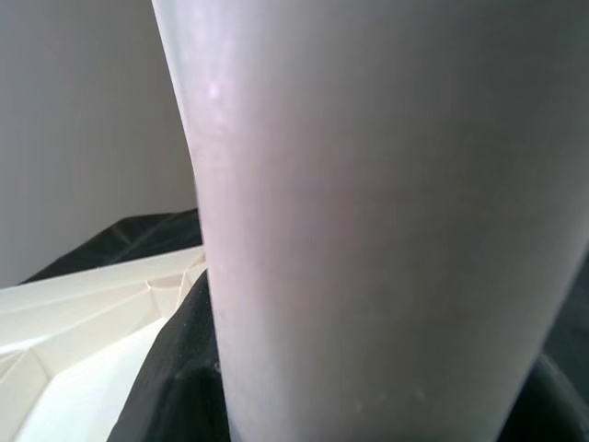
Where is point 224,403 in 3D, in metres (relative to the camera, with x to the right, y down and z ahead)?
(-0.012, 0.032, 0.064)

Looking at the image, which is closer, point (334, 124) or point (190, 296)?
point (334, 124)

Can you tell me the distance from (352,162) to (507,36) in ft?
0.067

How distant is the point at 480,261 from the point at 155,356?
0.174 feet

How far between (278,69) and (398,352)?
0.133 ft

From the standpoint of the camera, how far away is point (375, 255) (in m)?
0.047

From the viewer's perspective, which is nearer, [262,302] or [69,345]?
[262,302]

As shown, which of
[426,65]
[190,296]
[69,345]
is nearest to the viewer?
[426,65]

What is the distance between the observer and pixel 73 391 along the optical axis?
0.253 metres

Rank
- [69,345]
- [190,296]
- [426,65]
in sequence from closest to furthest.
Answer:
[426,65] → [190,296] → [69,345]

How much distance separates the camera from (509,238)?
4.8 centimetres

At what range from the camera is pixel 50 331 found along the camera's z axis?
0.293 m

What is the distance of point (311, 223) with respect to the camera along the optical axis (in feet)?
0.155

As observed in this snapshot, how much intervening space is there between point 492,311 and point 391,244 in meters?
0.019

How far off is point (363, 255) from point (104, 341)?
0.304 m

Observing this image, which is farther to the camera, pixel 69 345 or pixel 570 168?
pixel 69 345

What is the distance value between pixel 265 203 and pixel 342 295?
1.6 cm

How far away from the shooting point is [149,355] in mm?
64

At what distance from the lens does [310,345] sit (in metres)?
0.053

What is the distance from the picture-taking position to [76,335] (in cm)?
28.8

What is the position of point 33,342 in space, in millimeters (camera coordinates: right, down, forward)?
(-200, 97, 286)

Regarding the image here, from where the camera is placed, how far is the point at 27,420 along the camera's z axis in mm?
236

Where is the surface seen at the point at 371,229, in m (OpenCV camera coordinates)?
(0.010, 0.002, 0.046)
